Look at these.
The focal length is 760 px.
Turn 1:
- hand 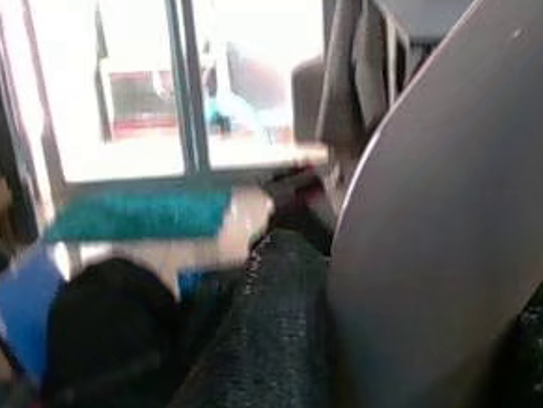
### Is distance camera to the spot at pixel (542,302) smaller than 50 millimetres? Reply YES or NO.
NO

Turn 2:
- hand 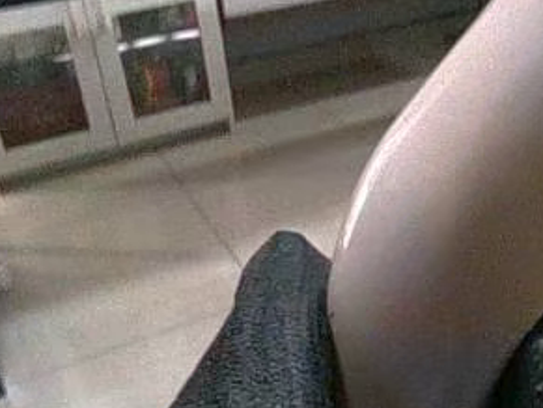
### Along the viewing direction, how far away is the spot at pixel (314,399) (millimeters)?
62

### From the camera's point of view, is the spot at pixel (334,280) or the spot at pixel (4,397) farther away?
spot at pixel (4,397)

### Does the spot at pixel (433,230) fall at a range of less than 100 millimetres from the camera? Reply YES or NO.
YES

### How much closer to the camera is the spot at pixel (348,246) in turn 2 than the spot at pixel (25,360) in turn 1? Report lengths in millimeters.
890

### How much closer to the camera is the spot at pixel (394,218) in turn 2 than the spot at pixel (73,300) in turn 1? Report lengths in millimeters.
960

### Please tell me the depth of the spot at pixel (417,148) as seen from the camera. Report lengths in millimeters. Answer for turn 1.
69

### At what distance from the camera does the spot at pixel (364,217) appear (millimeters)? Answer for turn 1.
73

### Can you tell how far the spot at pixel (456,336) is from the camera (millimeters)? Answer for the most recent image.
68

